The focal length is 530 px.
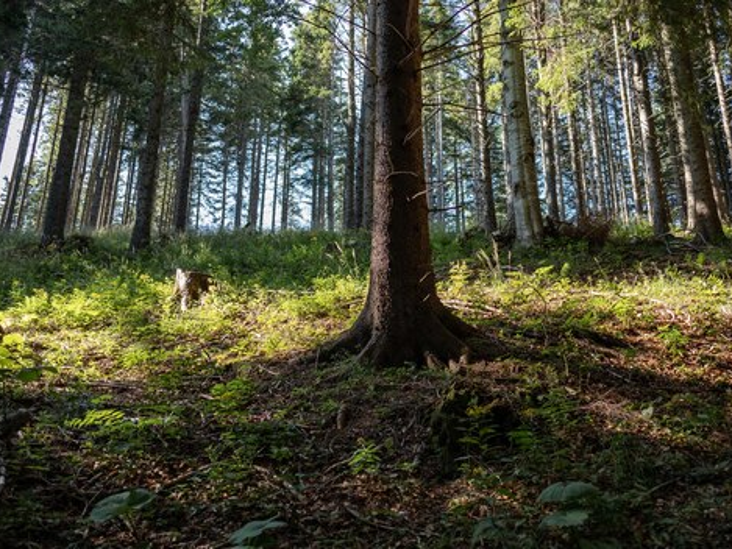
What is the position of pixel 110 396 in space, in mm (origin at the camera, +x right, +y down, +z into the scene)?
(-1864, 898, 4065)

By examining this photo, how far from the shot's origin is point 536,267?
8264 millimetres

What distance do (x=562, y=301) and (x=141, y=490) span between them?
16.4 feet

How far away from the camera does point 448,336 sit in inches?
180

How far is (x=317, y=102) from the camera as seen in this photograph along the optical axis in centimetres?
3420

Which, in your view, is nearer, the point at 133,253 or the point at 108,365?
the point at 108,365

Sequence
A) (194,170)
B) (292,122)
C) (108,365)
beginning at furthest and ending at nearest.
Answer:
1. (194,170)
2. (292,122)
3. (108,365)

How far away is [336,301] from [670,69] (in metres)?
8.34

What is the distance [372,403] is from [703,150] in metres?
8.72

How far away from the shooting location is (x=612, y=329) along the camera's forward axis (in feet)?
17.1

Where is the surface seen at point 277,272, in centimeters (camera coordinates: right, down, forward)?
(-164, -4, 1014)

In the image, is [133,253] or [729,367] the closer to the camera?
[729,367]

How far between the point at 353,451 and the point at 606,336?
115 inches

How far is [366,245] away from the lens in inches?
488

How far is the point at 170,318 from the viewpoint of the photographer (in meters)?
7.17

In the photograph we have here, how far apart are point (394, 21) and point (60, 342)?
495cm

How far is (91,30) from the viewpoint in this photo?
9678 mm

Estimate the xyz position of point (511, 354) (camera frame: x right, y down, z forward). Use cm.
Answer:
(123, 68, 444)

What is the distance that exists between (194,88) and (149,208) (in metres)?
5.27

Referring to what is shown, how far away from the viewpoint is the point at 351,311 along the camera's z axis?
6.48m

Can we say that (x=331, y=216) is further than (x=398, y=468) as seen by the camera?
Yes

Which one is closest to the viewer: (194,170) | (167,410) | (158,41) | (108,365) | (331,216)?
(167,410)

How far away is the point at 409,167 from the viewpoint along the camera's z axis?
181 inches
